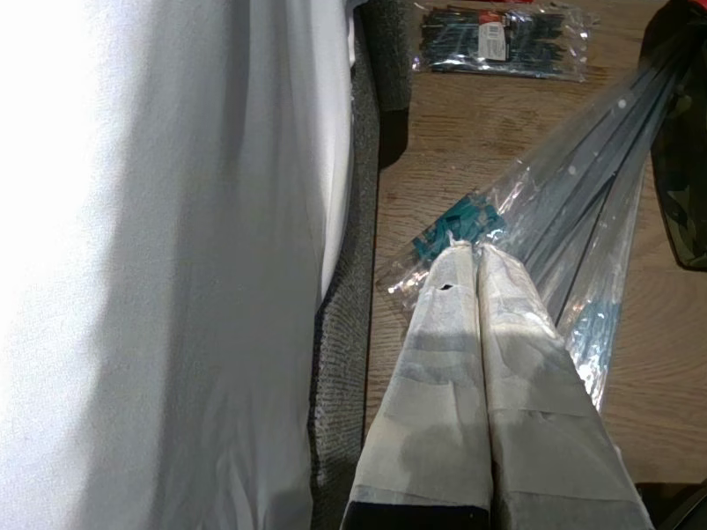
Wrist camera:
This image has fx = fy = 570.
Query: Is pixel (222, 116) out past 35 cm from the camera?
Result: no
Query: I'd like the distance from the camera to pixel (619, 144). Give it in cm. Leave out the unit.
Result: 65.7
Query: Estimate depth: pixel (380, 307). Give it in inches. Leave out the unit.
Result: 26.7
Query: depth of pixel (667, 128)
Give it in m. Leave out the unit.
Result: 0.639
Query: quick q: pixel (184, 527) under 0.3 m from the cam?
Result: yes
